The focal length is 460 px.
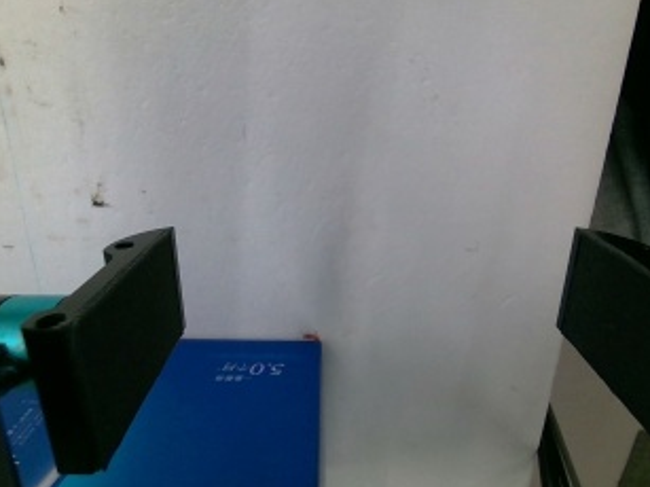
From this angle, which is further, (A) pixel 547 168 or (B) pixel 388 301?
(B) pixel 388 301

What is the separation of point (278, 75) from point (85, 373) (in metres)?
0.18

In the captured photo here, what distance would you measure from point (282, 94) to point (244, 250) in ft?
0.28

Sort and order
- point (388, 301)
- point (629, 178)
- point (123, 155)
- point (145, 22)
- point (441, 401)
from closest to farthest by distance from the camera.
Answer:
point (145, 22)
point (123, 155)
point (388, 301)
point (441, 401)
point (629, 178)

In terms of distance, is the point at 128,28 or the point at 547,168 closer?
the point at 128,28

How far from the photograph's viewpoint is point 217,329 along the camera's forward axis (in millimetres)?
267

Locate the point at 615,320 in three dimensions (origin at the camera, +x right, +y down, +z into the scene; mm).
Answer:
(54, 14, 85)

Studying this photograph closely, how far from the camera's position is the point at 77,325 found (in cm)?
6.5

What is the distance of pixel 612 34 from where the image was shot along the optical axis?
212 mm

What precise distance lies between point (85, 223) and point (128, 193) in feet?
0.10

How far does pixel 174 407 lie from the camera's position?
214 mm

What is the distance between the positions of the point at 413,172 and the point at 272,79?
84 millimetres

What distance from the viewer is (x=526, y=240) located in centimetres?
24.8

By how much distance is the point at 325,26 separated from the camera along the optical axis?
211mm

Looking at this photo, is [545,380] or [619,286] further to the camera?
[545,380]

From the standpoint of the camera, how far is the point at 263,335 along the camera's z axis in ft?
0.88

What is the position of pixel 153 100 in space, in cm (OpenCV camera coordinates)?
(-8.3, -6.9, 22.2)

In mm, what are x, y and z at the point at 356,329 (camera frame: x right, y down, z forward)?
(18, 50, 267)

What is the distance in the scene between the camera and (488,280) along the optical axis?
0.26m

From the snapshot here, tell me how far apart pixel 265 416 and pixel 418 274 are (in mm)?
110

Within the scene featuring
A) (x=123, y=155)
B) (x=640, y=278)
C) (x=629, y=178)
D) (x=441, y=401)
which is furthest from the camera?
(x=629, y=178)

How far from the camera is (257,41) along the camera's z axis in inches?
8.40

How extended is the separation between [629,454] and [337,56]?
135.3 cm
